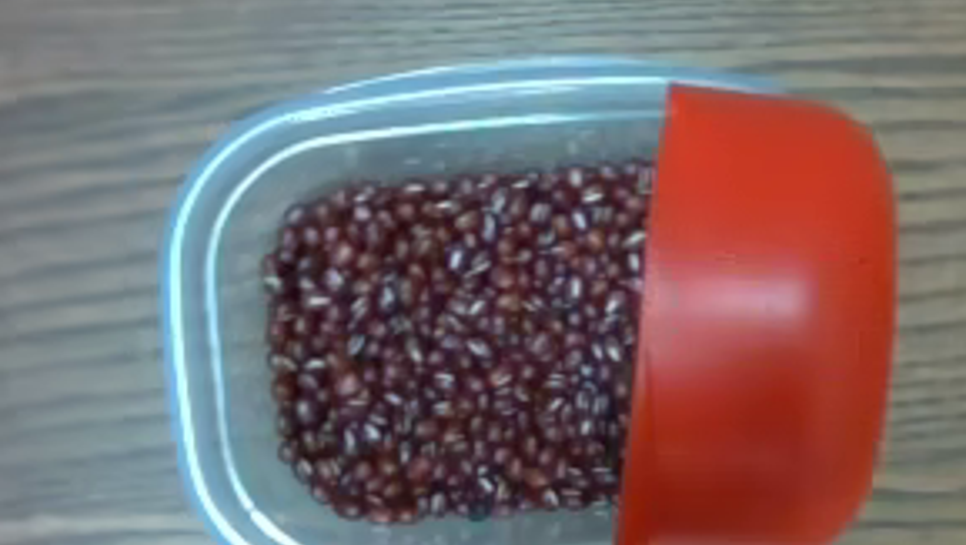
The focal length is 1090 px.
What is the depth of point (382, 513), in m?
0.279
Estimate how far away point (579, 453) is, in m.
0.287
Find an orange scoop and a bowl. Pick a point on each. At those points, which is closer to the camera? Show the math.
Orange scoop: at (767, 339), depth ≈ 11.9 cm
Bowl: at (529, 115), depth ≈ 24.9 cm
Comparison: 11.9 < 24.9
Closer: orange scoop
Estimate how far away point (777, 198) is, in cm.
12.3
